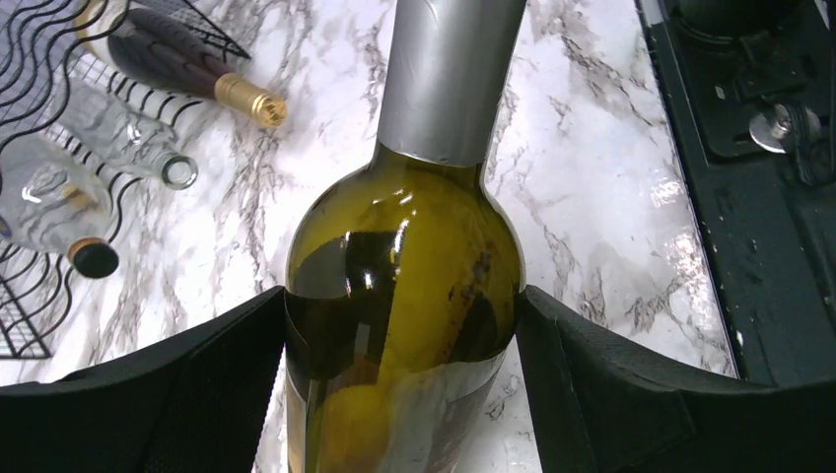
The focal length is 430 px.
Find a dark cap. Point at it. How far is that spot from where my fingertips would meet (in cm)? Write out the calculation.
Where the fingertips would meet: at (401, 295), depth: about 14.9 cm
Dark cap: at (94, 258), depth: about 33.3 cm
Ahead = object depth - fingertip depth = 33.3 - 14.9 = 18.4 cm
Right of the fingertips: about -25.1 cm
Down from the fingertips: about -0.5 cm
Straight-line distance = sqrt(ahead^2 + right^2 + down^2) = sqrt(18.4^2 + (-25.1)^2 + (-0.5)^2) = 31.1 cm
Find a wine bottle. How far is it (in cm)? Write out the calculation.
Position in the image: (56, 209)
Opposite edges: (39, 251), (79, 165)
Apparent size = sqrt((79 - 39)^2 + (251 - 165)^2) = 95 px
True size: about 9.3 cm
Distance from the camera = focal length * true size / apparent size = 430 * 9.3 / 95 = 42.1 cm
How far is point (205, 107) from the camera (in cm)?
44.9
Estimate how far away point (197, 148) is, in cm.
43.3
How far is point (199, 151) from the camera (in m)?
0.430
